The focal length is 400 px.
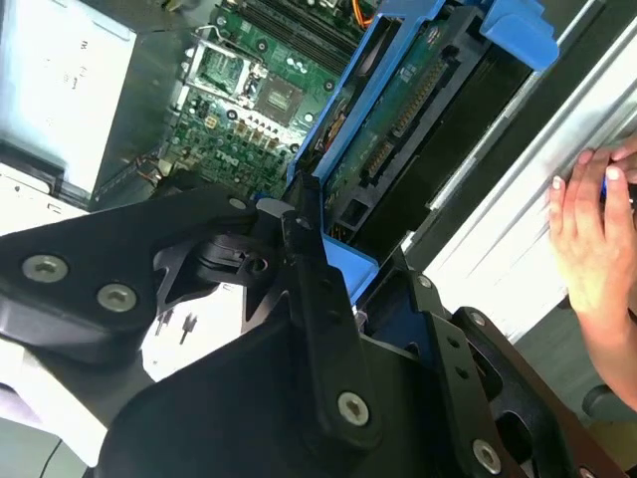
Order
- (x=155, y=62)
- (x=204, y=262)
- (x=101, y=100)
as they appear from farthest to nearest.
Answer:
1. (x=155, y=62)
2. (x=101, y=100)
3. (x=204, y=262)

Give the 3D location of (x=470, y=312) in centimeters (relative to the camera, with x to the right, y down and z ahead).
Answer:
(4.7, 2.3, 12.0)

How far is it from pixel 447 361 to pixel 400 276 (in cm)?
4.6

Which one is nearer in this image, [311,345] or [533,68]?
[311,345]

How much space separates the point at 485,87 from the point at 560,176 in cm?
41.3

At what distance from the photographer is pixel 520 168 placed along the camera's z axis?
0.450m

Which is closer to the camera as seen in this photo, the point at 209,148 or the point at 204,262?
the point at 204,262

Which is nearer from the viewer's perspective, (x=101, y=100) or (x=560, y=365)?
(x=101, y=100)

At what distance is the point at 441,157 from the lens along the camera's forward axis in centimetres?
11.9

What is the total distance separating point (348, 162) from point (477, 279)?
0.445m

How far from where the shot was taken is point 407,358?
8.9 centimetres

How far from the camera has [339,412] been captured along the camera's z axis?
0.061m

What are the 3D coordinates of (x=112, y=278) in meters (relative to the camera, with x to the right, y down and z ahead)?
(-0.036, 0.007, 0.069)

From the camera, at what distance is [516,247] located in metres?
0.501

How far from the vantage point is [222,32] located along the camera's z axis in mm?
376

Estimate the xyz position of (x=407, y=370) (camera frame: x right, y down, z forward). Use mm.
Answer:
(20, 29, 86)

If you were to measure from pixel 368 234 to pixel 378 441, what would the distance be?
7.8 centimetres

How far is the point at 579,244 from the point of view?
0.436 meters

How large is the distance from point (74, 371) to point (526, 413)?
3.80 inches

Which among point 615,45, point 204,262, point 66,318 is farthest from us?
point 615,45

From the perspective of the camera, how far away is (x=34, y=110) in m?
0.279

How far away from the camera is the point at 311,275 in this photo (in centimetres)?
8.9

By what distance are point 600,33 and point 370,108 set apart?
0.184m
